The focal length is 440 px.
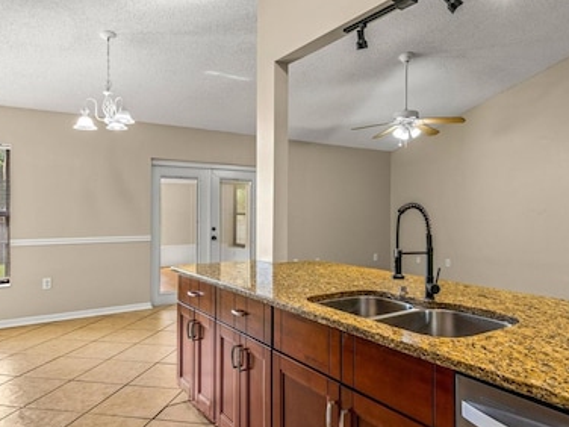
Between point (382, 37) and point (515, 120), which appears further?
point (515, 120)

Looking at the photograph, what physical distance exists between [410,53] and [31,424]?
4.64 meters

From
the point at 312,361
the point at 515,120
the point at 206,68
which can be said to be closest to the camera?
the point at 312,361

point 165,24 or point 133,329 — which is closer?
point 165,24

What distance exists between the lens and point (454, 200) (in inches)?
271

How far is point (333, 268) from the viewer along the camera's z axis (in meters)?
2.86

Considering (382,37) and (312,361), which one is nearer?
(312,361)

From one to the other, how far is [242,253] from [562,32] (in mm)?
4812

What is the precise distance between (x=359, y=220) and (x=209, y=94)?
376 cm

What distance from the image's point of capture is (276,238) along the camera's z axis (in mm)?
3083

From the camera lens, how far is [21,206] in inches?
194

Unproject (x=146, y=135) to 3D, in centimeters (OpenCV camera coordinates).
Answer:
(-176, -100, 565)

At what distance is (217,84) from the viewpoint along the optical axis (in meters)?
4.84

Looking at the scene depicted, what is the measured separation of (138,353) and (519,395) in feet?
11.9

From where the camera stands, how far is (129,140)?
18.2 feet

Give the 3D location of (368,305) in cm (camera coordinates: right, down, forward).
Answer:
(41, 44, 211)

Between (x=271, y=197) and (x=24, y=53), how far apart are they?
8.79 ft

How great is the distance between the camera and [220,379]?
96.1 inches

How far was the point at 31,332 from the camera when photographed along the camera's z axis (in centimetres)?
470

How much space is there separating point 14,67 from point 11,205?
1551mm

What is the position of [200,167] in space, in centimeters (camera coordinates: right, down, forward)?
(-116, -65, 615)

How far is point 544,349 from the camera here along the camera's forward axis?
3.91 feet

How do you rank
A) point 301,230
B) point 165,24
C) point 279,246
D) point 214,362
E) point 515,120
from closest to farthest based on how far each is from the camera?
1. point 214,362
2. point 279,246
3. point 165,24
4. point 515,120
5. point 301,230
